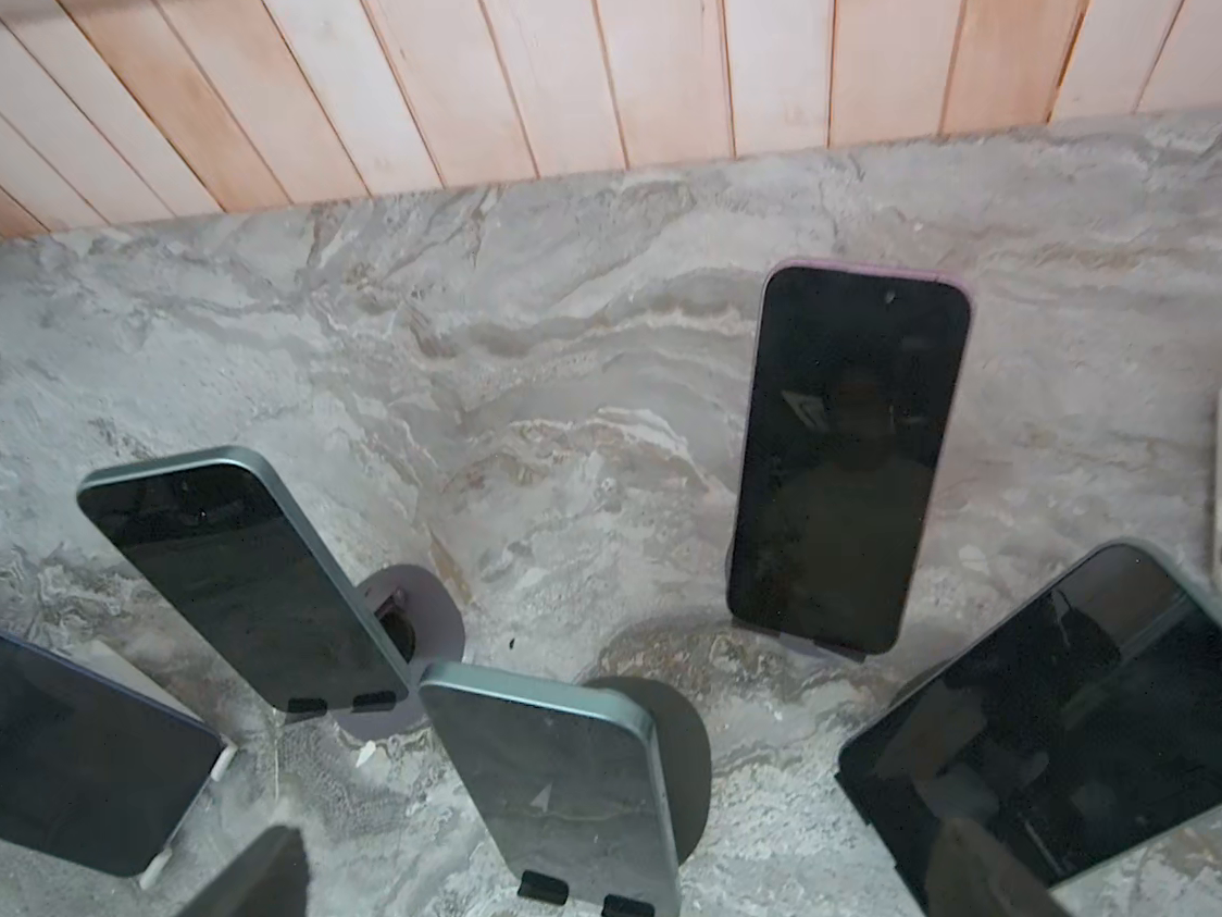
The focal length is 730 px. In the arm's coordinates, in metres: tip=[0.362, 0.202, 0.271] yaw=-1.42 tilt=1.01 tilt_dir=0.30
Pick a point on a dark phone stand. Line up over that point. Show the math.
Dark phone stand: pixel (678, 725)
Spot straight below the gripper: (749, 884)
Error right in the picture ~ -0.027 m
Error up in the picture ~ 0.063 m
Picture right, in the arm's axes = (cos(yaw), sin(yaw)) = (cos(-1.42), sin(-1.42)) = (0.150, -0.989)
Picture up, in the arm's axes = (-sin(yaw), cos(yaw)) = (0.989, 0.150)
Move = error right * picture right + error up * picture up = -0.027 * (0.150, -0.989) + 0.063 * (0.989, 0.150) = (0.058, 0.036) m
Goal = tip + move = (0.362, 0.202) + (0.058, 0.036) = (0.420, 0.238) m
Distance to move = sqrt(0.058**2 + 0.036**2) = 0.068 m
Lined up before the move (within 0.02 m)? 0.068 >= 0.02, so no
